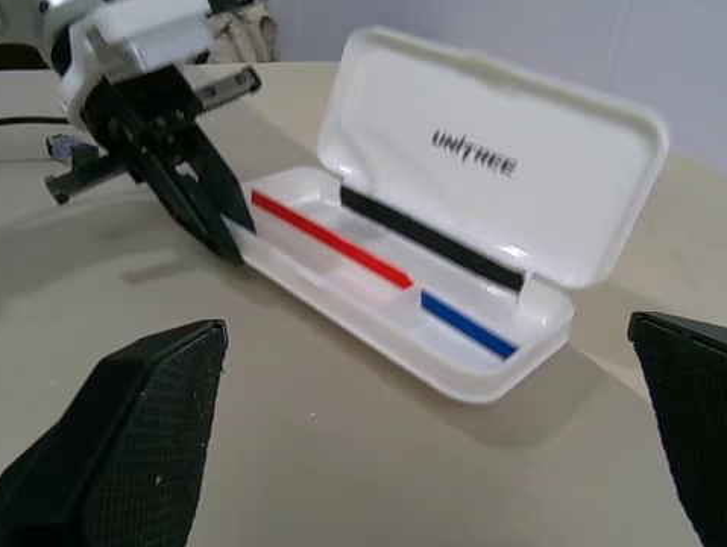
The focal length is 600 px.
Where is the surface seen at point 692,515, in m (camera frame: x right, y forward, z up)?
(0.045, 0.079, -0.033)

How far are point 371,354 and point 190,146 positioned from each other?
0.147 meters

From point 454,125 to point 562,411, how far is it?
166mm

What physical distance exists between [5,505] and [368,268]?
0.292 metres

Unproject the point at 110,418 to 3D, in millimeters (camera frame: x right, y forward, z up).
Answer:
(-28, 66, -16)

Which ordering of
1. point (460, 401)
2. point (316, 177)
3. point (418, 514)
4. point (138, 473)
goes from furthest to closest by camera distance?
point (316, 177) → point (460, 401) → point (418, 514) → point (138, 473)

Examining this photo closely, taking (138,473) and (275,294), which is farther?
(275,294)

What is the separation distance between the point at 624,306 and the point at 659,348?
0.294m

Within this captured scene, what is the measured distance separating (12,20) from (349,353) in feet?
0.770

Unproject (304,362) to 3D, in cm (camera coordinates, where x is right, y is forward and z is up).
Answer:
(-2.8, 28.4, -4.2)

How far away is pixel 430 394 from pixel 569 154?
137mm

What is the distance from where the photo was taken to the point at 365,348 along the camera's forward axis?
0.298m

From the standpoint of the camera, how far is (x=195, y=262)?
0.347 metres

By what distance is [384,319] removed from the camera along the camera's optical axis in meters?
0.284

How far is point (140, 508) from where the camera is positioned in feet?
0.221

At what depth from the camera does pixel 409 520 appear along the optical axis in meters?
0.218

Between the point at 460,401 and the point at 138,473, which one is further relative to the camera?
the point at 460,401

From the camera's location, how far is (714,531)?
74 mm

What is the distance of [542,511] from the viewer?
0.738ft

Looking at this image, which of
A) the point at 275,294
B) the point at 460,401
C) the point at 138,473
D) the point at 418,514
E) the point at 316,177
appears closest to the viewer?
the point at 138,473

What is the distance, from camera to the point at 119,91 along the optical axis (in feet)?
0.939

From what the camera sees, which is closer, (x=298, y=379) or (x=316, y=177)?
(x=298, y=379)

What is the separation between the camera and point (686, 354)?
83 mm
